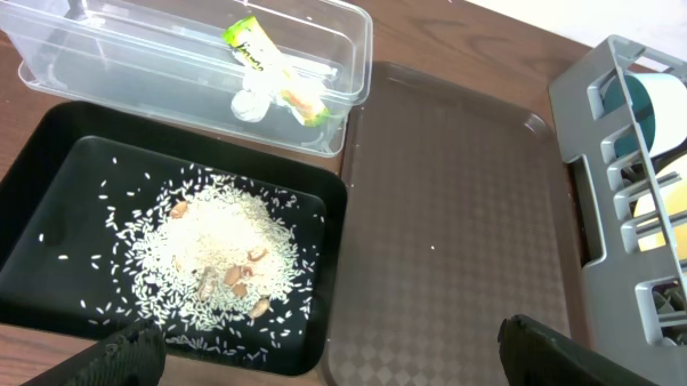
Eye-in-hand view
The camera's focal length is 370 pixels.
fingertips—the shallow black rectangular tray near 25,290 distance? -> Roughly 0.305 m.
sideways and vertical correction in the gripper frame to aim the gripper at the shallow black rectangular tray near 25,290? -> 0.237 m to the left / 0.113 m down.
